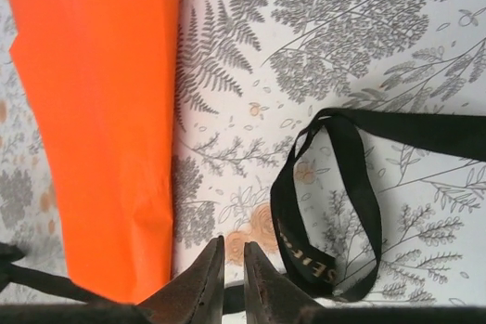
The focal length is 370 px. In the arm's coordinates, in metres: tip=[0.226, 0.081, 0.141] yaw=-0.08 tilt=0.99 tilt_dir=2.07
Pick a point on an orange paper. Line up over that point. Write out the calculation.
Orange paper: at (94, 47)
Spot straight below the gripper: (356, 215)
Error right in the picture ~ -0.240 m
Error up in the picture ~ 0.146 m
Picture right, in the arm's axes = (cos(yaw), sin(yaw)) = (cos(-0.08), sin(-0.08)) = (0.997, -0.080)
Picture up, in the arm's axes = (-sin(yaw), cos(yaw)) = (0.080, 0.997)
Move = error right * picture right + error up * picture up = -0.240 * (0.997, -0.080) + 0.146 * (0.080, 0.997) = (-0.228, 0.165) m
Target = tip + move = (0.226, 0.081) + (-0.228, 0.165) = (-0.002, 0.246) m
Distance to move = sqrt((-0.228)**2 + 0.165**2) = 0.281 m
Already lined up (within 0.02 m)? 0.281 >= 0.02, so no
